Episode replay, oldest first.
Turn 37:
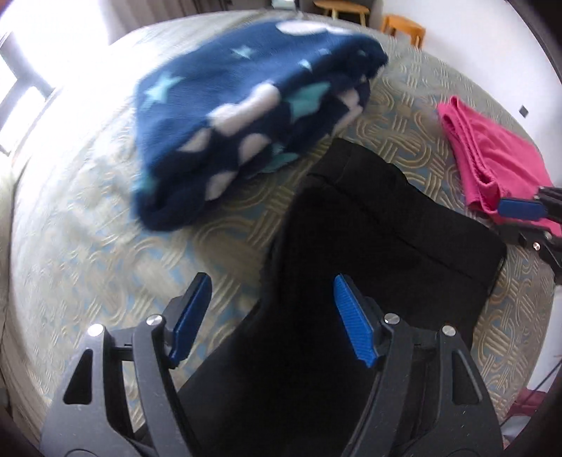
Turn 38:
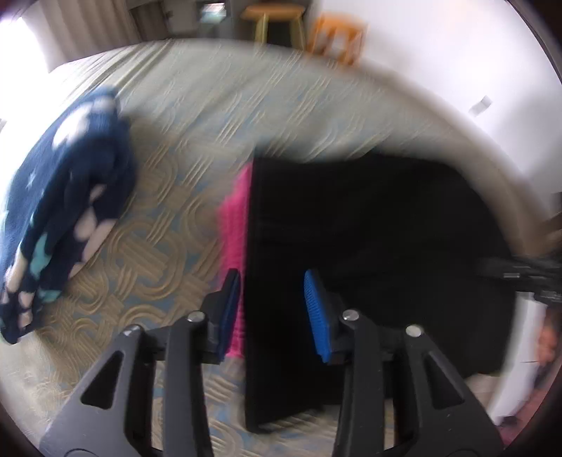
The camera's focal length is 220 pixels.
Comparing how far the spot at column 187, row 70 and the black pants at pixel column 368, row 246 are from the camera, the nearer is the black pants at pixel column 368, row 246.
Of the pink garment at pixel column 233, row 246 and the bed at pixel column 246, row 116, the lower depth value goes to the pink garment.
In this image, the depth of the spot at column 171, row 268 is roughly 6.5 inches.
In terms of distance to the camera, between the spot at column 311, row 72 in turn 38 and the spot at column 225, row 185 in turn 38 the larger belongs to the spot at column 311, row 72 in turn 38.
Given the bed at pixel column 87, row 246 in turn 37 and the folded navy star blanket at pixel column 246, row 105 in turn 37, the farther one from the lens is the bed.
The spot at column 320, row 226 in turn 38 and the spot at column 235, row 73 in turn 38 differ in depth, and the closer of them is the spot at column 320, row 226 in turn 38.
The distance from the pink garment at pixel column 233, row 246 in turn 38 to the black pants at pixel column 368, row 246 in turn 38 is 4.4 inches.
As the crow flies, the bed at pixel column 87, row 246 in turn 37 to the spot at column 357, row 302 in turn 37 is 10.4 inches.
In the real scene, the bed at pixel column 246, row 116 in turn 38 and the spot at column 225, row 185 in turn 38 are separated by 3.8 inches, point to point.
